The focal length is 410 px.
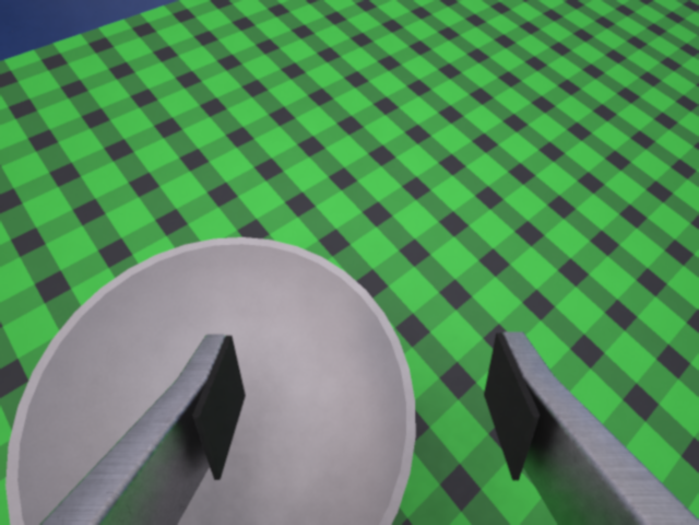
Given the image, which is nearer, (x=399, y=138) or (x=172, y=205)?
(x=172, y=205)

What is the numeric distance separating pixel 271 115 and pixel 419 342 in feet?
0.49

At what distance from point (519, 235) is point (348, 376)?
0.11 meters

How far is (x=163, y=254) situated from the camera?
0.15 m

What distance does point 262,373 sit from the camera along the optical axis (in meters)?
0.16

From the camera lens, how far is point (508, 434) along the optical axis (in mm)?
99

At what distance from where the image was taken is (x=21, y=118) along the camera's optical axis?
0.21m

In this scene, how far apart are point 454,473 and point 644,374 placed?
9.5 centimetres

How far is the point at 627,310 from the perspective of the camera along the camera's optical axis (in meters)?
0.19

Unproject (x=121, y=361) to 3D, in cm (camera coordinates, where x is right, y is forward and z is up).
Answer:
(-8.3, 14.9, -3.6)

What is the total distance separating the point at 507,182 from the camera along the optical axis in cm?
21.9

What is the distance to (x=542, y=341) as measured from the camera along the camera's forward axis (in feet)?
0.58

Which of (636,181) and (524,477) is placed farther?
(636,181)

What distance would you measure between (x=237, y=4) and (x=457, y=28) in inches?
5.87

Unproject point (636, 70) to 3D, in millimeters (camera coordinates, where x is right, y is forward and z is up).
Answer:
(192, 273, 128)

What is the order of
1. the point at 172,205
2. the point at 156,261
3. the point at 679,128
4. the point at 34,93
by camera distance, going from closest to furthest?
the point at 156,261 → the point at 172,205 → the point at 34,93 → the point at 679,128

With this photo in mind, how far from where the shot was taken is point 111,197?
0.20 meters

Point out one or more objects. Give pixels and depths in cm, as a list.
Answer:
- bowl [295, 372]: 16.0 cm
